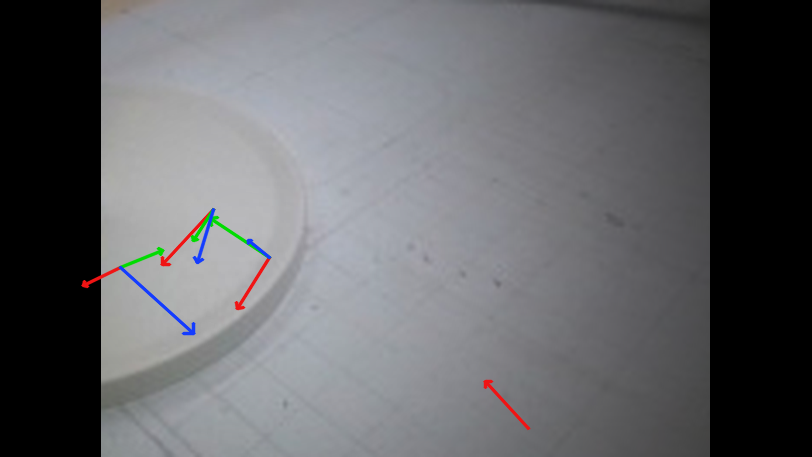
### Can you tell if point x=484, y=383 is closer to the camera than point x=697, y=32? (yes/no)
Yes.

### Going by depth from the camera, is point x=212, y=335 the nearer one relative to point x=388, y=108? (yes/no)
Yes.

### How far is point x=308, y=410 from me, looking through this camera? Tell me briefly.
It's roughly 9.9 in from the lens.

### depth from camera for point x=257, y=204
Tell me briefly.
Close to 12.6 in.

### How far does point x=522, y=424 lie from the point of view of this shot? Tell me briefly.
Around 10.2 in.

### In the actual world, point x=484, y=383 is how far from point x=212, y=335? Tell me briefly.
roughly 3.9 in

